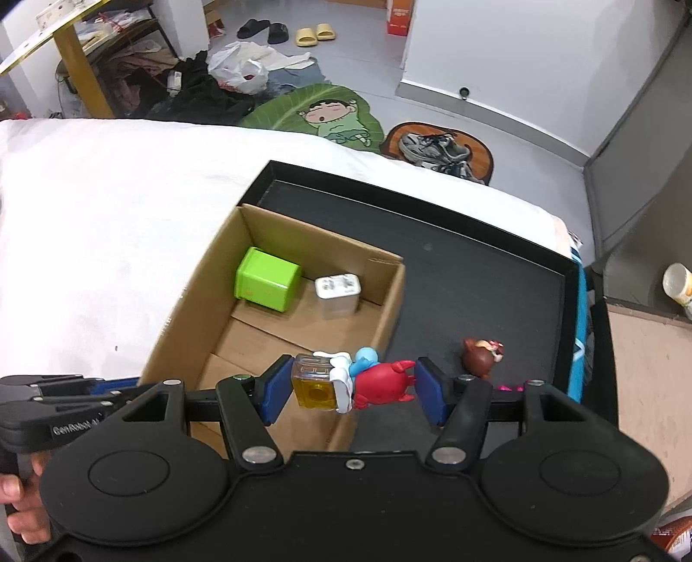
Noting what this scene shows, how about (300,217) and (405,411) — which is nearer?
(405,411)

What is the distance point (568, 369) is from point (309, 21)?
2204 millimetres

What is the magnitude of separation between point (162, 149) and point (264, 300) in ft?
1.17

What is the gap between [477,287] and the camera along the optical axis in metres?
0.35

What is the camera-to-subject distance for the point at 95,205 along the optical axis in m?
0.38

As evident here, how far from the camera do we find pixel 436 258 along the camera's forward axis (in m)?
0.36

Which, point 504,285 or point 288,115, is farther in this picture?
point 288,115

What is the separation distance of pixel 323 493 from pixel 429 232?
0.36 m

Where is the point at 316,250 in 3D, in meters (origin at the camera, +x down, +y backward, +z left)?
(-0.031, -0.278, 0.034)

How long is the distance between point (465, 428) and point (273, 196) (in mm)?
384

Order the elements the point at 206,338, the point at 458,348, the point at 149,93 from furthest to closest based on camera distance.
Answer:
the point at 149,93 > the point at 458,348 > the point at 206,338

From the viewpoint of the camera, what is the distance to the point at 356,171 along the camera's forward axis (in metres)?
0.41

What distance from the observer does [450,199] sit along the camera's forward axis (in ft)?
1.31

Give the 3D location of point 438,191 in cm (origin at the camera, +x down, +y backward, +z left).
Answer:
(-12.4, -40.1, -10.9)

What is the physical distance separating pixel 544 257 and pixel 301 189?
1.046ft

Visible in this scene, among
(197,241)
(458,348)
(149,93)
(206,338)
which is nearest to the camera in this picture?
(206,338)

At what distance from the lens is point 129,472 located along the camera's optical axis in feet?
0.13

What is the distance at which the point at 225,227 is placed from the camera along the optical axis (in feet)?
0.84

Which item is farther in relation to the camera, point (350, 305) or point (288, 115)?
point (288, 115)

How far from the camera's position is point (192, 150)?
41.9 cm

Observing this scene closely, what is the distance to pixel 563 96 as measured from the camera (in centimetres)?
91.2

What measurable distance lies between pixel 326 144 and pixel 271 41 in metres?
1.53

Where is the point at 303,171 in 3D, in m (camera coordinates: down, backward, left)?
(-0.142, -0.380, 0.064)
